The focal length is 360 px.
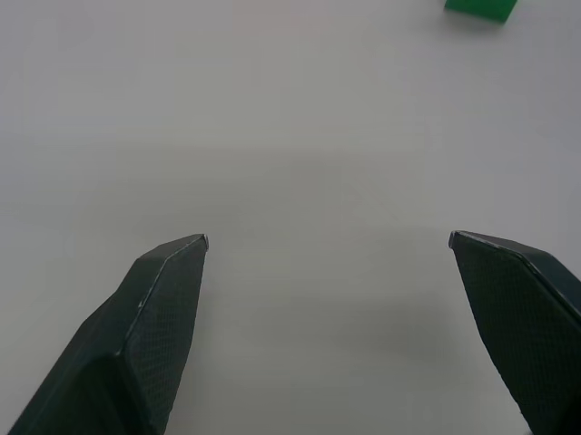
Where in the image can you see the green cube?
(481, 10)

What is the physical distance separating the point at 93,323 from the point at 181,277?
22 mm

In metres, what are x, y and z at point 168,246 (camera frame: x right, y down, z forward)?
(-0.029, 0.007, 0.084)

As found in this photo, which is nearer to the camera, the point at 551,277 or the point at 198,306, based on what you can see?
the point at 551,277

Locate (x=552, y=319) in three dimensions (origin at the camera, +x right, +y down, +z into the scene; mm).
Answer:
(46, 18, 62)

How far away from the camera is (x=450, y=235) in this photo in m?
0.099

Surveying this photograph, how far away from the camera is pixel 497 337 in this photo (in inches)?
3.07

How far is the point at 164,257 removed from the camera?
7.3cm

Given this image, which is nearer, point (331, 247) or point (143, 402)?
point (143, 402)

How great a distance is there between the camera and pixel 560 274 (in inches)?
2.59

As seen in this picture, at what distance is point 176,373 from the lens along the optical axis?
0.239 feet

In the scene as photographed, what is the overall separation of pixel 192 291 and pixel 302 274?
0.034 meters

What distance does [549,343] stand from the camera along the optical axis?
0.206ft

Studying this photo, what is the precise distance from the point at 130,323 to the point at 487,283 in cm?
7.6

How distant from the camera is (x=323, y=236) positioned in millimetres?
116

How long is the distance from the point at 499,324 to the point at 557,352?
0.016 m

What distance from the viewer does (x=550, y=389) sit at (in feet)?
0.206
